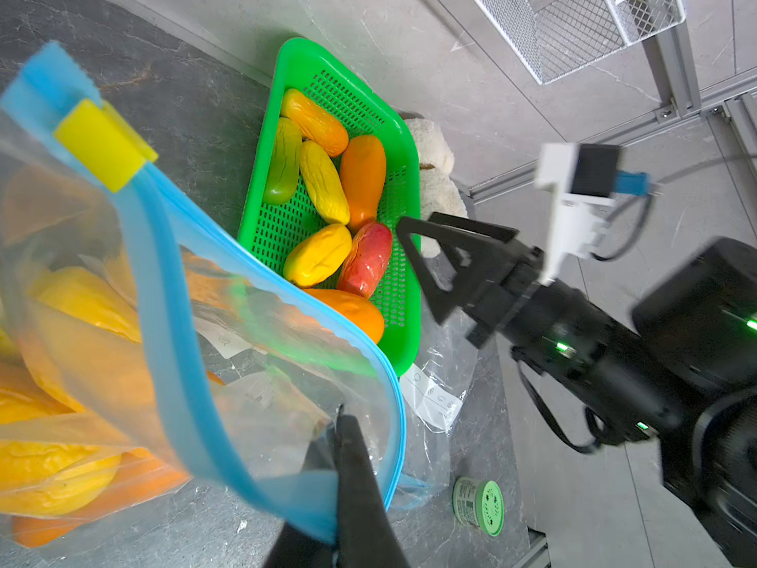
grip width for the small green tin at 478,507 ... 3.3 inches
